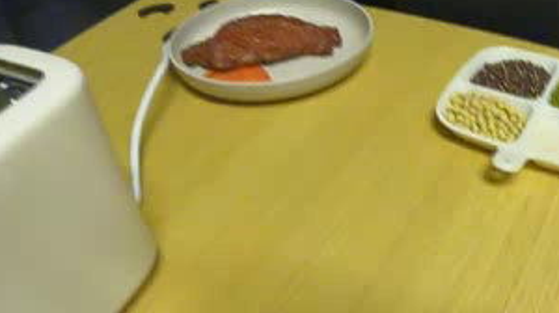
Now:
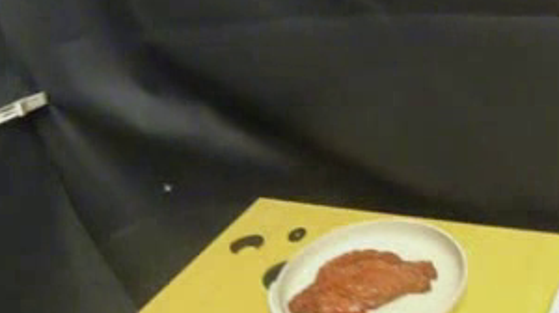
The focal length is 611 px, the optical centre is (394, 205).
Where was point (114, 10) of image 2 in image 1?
out of view
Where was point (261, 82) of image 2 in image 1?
out of view
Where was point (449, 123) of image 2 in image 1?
out of view
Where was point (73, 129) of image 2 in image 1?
out of view
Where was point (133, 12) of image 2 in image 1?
out of view
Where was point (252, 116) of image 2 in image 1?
out of view
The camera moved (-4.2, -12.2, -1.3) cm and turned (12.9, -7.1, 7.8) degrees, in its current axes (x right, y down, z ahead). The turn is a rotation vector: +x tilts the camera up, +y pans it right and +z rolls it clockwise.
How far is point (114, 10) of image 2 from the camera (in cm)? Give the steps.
Match in image 1: out of view, so can't triangulate
Depth by eye: about 82.5 cm
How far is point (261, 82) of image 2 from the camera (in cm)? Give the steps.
Match in image 1: out of view, so can't triangulate
Depth by eye: about 80.0 cm
